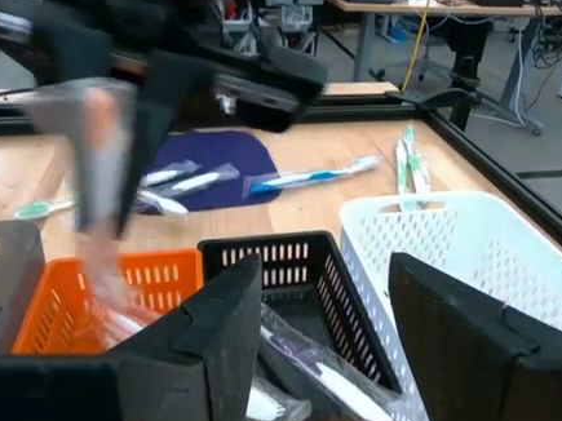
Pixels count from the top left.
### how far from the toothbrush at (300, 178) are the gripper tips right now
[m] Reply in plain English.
Straight-line range from the fingertips to the toothbrush at (300, 178): 0.404 meters.

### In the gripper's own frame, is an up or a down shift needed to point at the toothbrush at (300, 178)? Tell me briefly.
Move down.

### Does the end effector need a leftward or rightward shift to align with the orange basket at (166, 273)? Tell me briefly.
The orange basket at (166, 273) lies to the gripper's left.

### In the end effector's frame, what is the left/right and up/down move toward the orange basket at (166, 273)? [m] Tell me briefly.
Move 0.103 meters left and 0.114 meters down.

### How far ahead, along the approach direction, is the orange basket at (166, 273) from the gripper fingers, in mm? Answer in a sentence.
Ignoring sideways offset, the orange basket at (166, 273) is ahead of the fingertips along the tool axis by 188 millimeters.

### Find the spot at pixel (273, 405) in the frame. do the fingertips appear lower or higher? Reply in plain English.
In the frame, the fingertips appear higher than the spot at pixel (273, 405).

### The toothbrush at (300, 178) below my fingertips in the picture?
No.

